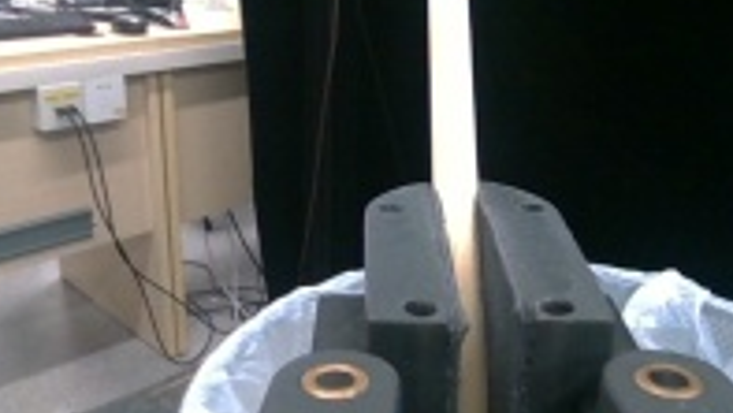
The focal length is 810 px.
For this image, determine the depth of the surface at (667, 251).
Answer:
1.24 m
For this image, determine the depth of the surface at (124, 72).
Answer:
1.53 m
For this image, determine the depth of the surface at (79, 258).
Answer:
2.05 m
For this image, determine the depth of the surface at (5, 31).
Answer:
1.55 m
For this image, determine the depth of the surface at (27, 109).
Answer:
1.44 m
